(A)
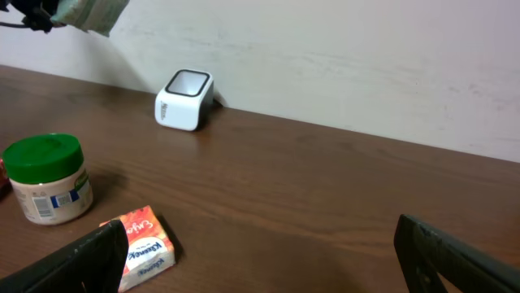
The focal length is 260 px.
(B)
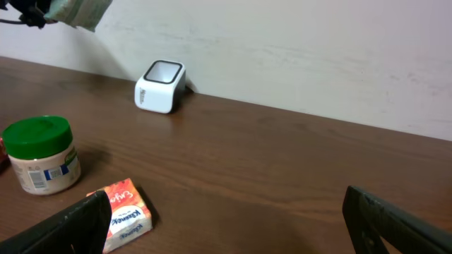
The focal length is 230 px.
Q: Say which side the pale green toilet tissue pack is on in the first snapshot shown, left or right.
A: left
